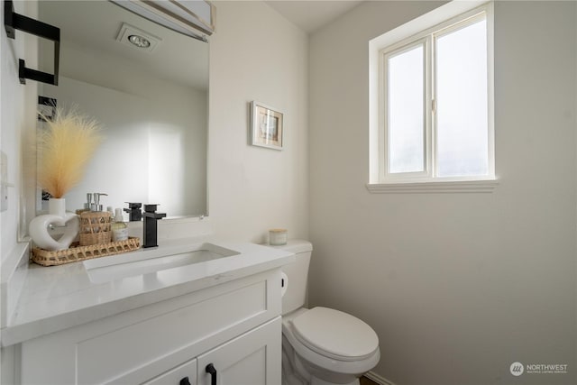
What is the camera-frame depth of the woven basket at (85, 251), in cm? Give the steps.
Edge pixels: (30, 257), (141, 245)
Physical size across the view ≈ 35.6 cm
Size in the image = √((141 - 30)² + (257 - 245)²) = 112 px
Focal length ≈ 240 px
Distance = focal length · physical size / size in the image = 240 · 35.6 / 112 = 76.3 cm
